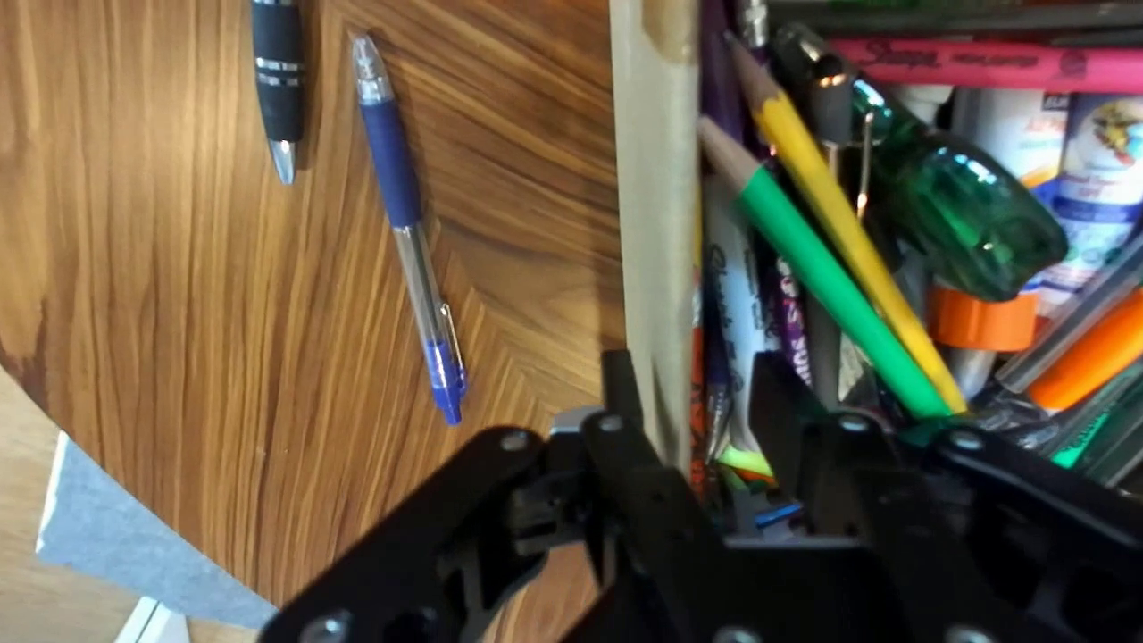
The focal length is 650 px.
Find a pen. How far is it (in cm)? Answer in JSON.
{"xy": [375, 90], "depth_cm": 19.1}
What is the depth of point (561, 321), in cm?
24.5
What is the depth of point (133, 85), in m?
0.20
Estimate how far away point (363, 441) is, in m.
0.27
